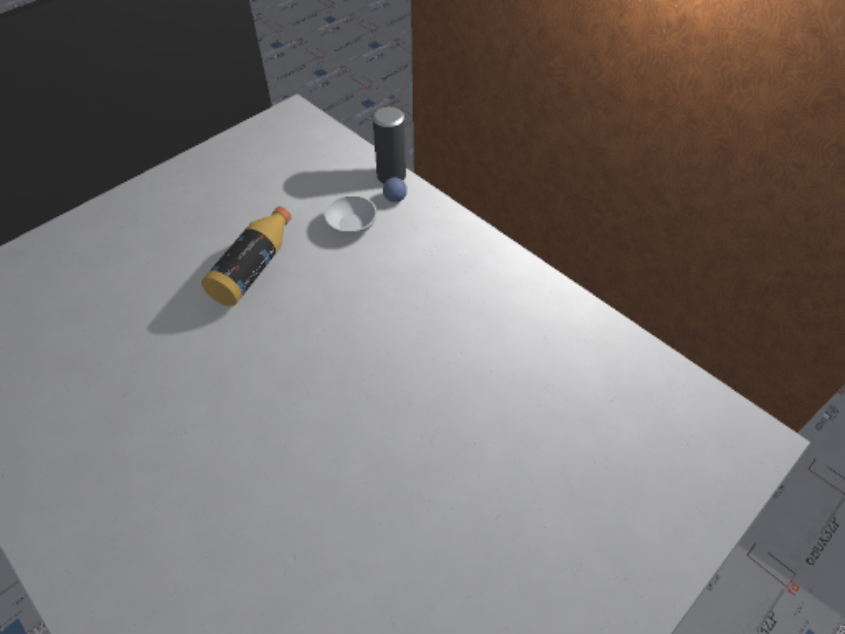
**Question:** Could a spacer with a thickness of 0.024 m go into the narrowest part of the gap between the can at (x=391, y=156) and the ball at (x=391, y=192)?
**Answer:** no

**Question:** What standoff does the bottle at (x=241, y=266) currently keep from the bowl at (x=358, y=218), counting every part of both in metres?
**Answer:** 0.055 m

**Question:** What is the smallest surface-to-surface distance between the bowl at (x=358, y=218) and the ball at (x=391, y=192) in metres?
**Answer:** 0.032 m

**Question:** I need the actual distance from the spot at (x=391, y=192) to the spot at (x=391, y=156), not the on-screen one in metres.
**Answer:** 0.063 m

